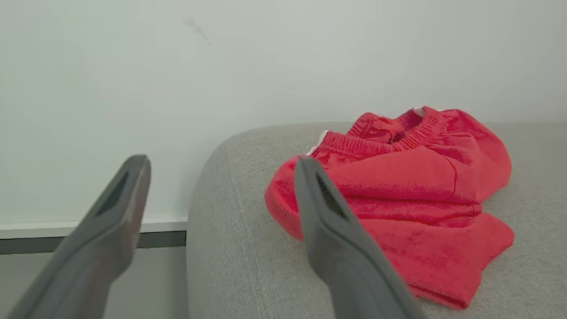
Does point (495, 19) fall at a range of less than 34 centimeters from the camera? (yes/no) No
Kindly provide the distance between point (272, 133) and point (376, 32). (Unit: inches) 10.7 inches or so.
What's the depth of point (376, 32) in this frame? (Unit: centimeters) About 60.6 centimeters.
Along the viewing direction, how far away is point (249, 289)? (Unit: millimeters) Looks like 291 millimeters.
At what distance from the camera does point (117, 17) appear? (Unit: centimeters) Depth: 48.6 centimeters.
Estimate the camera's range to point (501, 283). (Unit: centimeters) 27.8 centimeters or so.
